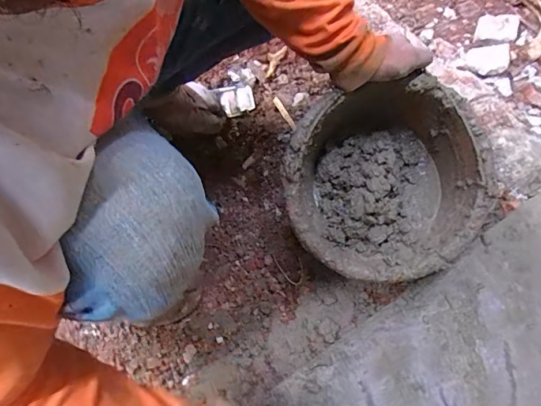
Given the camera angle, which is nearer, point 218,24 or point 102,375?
point 102,375

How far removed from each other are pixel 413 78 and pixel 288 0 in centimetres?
17.4

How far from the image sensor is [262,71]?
805 millimetres

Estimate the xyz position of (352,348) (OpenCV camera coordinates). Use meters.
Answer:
(0.112, 0.198, 0.554)

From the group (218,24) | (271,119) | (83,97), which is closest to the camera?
(83,97)

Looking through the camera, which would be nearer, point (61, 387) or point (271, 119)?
point (61, 387)

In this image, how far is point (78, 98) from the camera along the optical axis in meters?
0.217

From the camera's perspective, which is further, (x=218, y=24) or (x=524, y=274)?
(x=218, y=24)

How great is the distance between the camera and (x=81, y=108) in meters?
0.219

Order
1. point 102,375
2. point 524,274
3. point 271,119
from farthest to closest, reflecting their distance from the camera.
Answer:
point 271,119, point 524,274, point 102,375

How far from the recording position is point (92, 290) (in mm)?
233

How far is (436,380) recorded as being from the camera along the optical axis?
52.4 cm

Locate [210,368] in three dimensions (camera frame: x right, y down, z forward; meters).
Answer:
(-0.083, 0.230, 0.566)

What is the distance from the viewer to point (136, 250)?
23.4 cm

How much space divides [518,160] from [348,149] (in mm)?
316

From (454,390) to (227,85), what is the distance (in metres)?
0.629

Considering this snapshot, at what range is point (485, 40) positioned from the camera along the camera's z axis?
815 millimetres

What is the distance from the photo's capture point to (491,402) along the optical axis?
50.4 cm

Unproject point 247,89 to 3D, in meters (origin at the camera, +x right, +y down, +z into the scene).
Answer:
(-0.045, -0.219, 0.783)

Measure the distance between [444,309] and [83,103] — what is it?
0.526 meters

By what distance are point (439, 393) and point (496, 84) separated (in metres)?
0.572

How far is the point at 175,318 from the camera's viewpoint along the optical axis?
0.595 metres

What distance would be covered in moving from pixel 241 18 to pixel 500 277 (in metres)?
0.553
